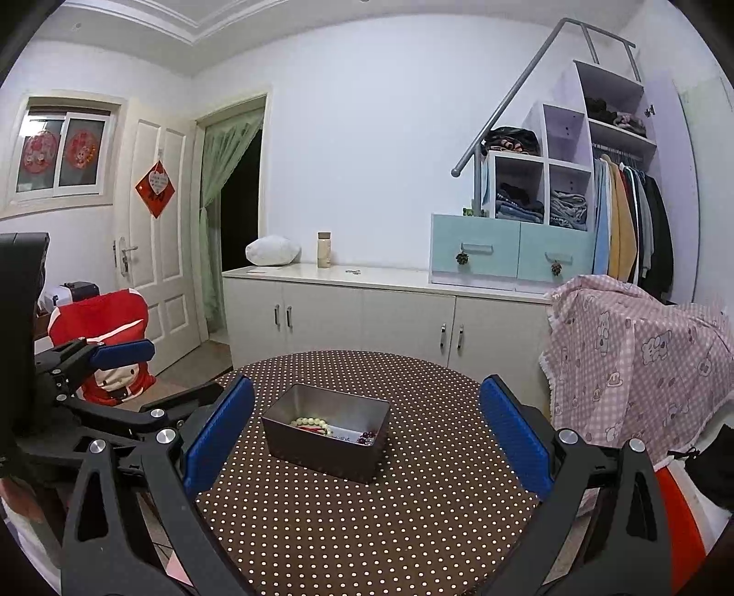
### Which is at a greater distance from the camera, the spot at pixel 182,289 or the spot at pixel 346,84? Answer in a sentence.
Of the spot at pixel 182,289 and the spot at pixel 346,84, the more distant from the viewpoint is the spot at pixel 182,289.

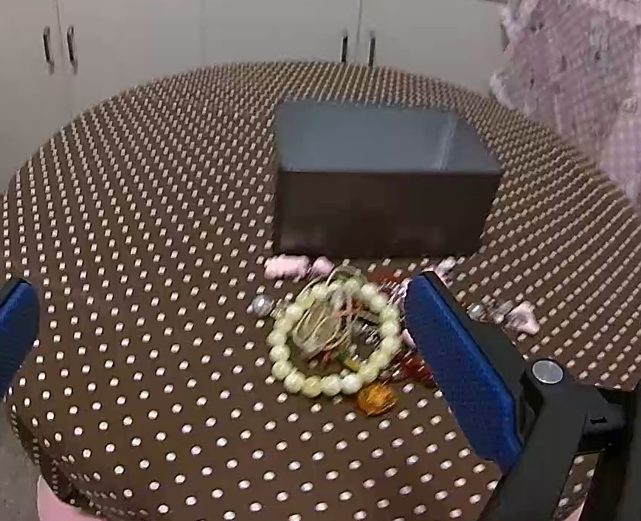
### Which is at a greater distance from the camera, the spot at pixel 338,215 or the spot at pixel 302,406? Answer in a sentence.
Of the spot at pixel 338,215 and the spot at pixel 302,406, the more distant from the viewpoint is the spot at pixel 338,215.

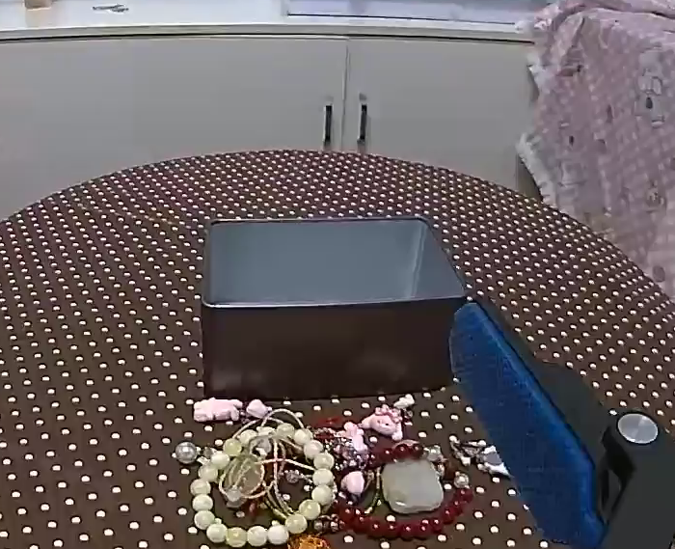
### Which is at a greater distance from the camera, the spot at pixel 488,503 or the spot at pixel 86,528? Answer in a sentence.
Of the spot at pixel 488,503 and the spot at pixel 86,528, the more distant from the viewpoint is the spot at pixel 488,503.

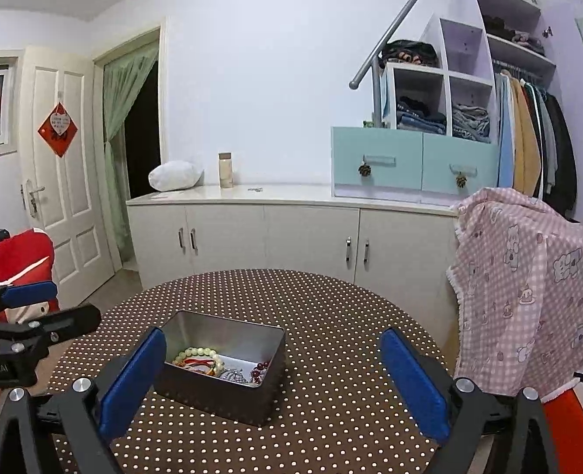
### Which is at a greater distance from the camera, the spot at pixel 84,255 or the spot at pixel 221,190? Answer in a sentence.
Of the spot at pixel 84,255 and the spot at pixel 221,190, the more distant from the viewpoint is the spot at pixel 84,255.

